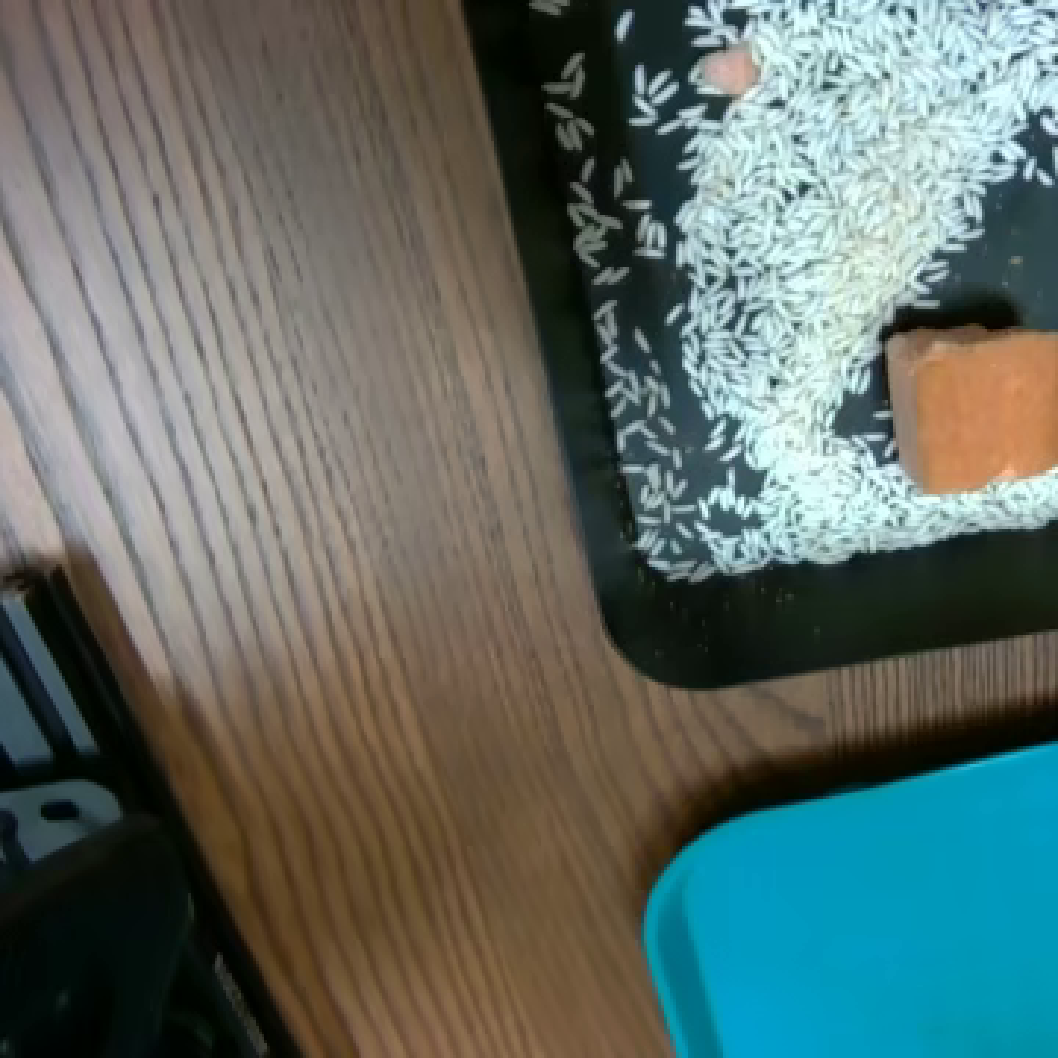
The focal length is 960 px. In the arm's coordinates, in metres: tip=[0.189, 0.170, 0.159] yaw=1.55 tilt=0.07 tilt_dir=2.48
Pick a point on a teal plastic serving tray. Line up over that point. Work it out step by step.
Teal plastic serving tray: pixel (865, 915)
Going straight down, the gripper lands at: (608, 414)
Offset right in the image ≈ 0.087 m
Offset up in the image ≈ -0.176 m
Image right, in the arm's axes = (cos(yaw), sin(yaw)) = (cos(1.55), sin(1.55)) = (0.021, 1.000)
Image up, in the arm's axes = (-sin(yaw), cos(yaw)) = (-1.000, 0.021)
Move = offset right · image right + offset up · image up = 0.087 · (0.021, 1.000) + (-0.176) · (-1.000, 0.021) = (0.178, 0.083) m
New position = tip + move = (0.189, 0.170) + (0.178, 0.083) = (0.367, 0.253) m
Distance to move = √(0.178² + 0.083²) = 0.196 m
Lined up before moving (within 0.02 m)? 0.196 ≥ 0.02, so no
